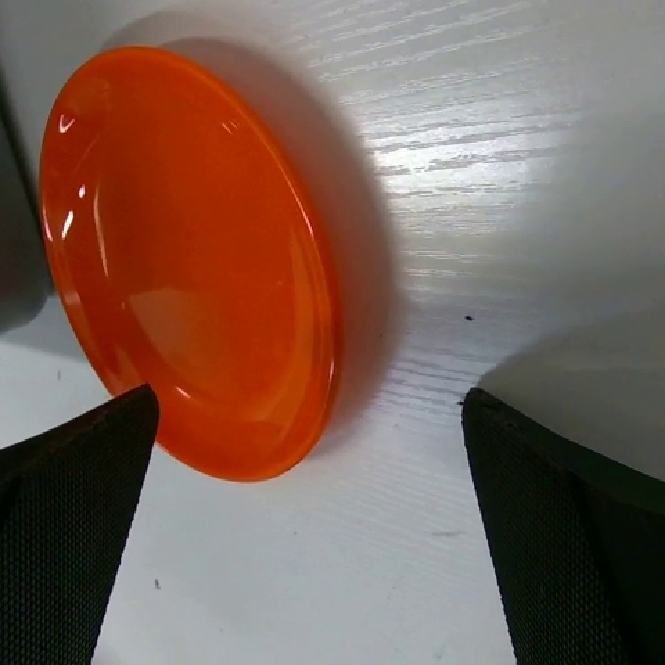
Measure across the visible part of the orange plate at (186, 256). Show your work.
Physical size ≈ 14.4 cm
Opposite edges: (92, 59), (288, 469)
Size in pixels = √((288 - 92)² + (469 - 59)²) = 454 px
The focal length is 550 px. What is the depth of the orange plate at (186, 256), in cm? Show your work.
Distance = focal length × physical size / size in pixels = 550 × 14.4 / 454 = 17.4 cm
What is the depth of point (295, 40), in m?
0.140
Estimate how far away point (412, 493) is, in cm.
17.5
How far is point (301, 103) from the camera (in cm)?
14.6
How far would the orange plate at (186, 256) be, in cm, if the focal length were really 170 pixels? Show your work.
Distance = focal length × physical size / size in pixels = 170 × 14.4 / 454 = 5.4 cm
